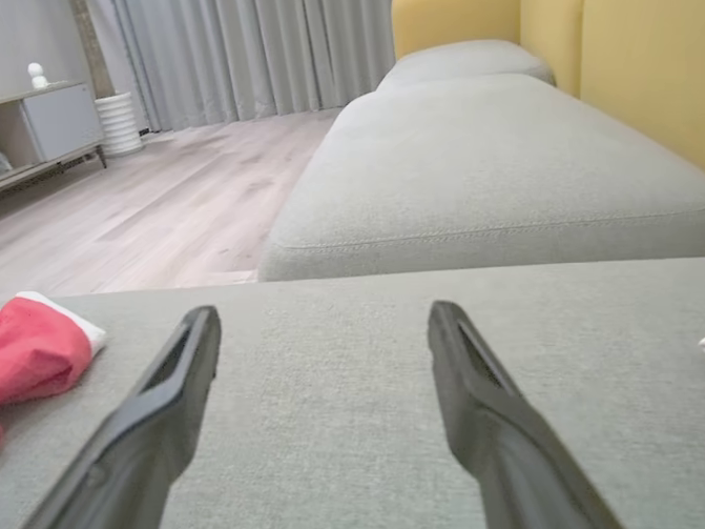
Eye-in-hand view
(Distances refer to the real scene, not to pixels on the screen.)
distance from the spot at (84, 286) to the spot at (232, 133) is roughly 2151 millimeters
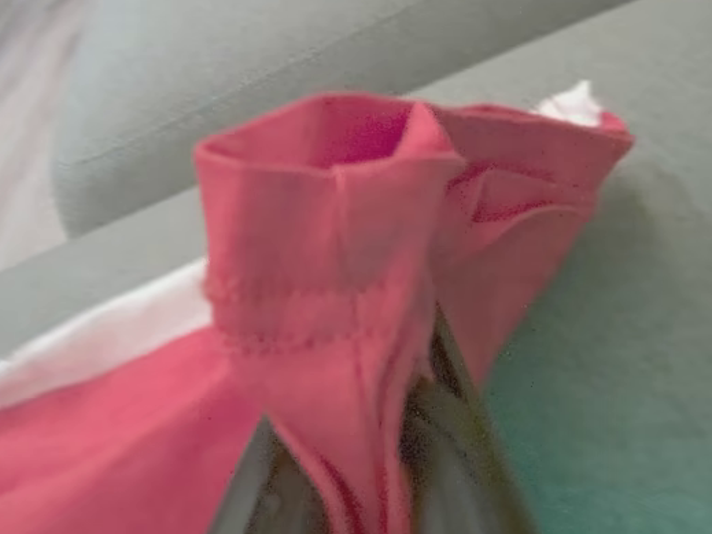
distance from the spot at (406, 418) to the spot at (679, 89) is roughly 180 millimeters
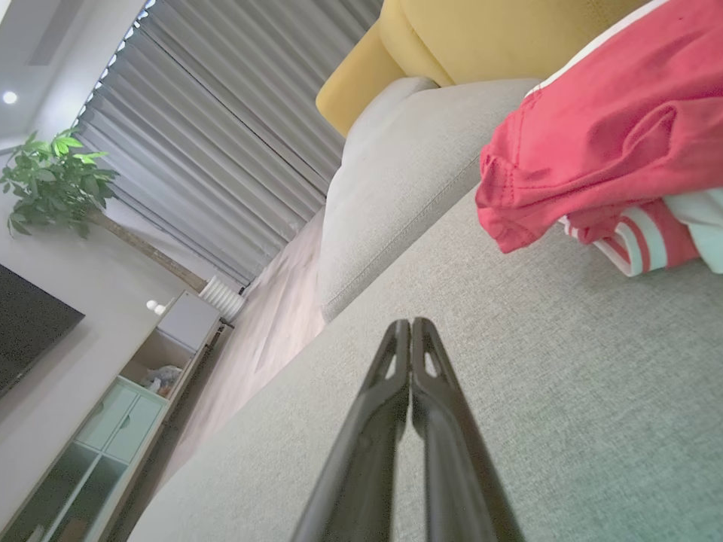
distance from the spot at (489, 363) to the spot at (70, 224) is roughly 3713 millimeters
